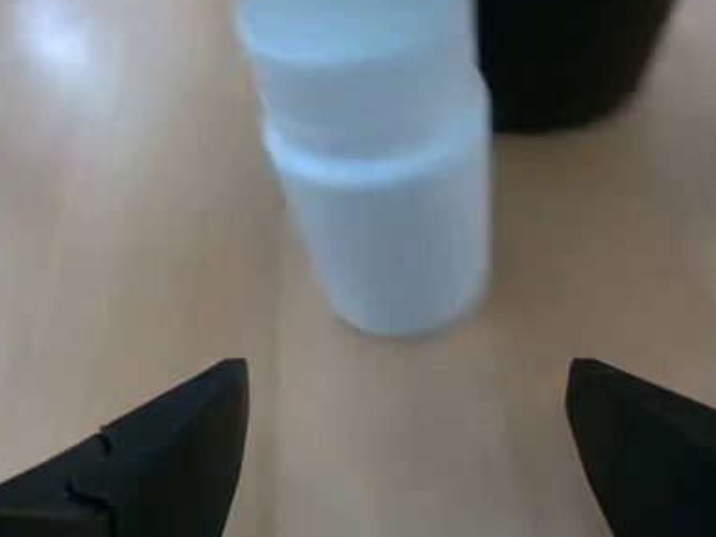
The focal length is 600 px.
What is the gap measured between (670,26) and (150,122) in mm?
168

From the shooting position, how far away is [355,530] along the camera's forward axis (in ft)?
0.367

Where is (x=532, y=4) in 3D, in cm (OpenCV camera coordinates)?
(3.8, -5.7, 13.1)

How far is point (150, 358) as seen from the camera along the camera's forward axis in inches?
5.68

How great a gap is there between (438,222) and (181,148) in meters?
0.113

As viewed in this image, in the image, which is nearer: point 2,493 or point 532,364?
point 2,493

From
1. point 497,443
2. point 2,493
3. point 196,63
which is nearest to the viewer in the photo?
point 2,493

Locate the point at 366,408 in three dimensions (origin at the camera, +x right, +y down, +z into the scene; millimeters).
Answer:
(2, 30, 127)

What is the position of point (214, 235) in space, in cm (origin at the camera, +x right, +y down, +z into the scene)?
(-3.9, -0.9, 16.6)

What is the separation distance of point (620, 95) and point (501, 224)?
0.163 feet

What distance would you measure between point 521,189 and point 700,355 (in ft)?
0.190

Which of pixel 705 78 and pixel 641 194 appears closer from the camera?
pixel 641 194

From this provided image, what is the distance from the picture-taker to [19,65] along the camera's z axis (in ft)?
0.806

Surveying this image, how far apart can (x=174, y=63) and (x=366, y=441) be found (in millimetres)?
166

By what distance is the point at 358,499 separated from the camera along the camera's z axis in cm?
11.5

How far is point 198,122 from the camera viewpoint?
19.8 cm

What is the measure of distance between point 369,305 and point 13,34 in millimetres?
234

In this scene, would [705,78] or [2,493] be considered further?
[705,78]

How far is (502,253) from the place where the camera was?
5.68 inches

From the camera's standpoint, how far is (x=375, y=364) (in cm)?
13.2

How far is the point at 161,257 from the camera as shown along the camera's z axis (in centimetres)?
16.4

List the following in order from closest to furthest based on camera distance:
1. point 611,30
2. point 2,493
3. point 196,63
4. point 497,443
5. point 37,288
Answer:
point 2,493, point 497,443, point 611,30, point 37,288, point 196,63

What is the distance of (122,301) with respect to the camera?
0.157 m
